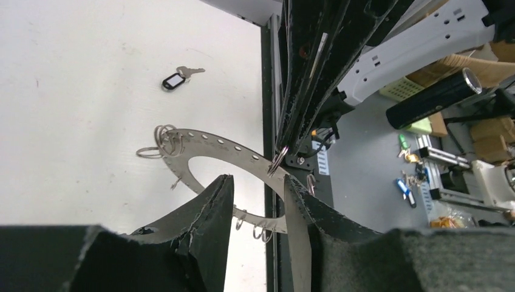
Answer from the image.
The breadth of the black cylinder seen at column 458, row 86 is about 6.7 centimeters.
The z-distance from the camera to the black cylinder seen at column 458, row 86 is 61.3 centimeters.
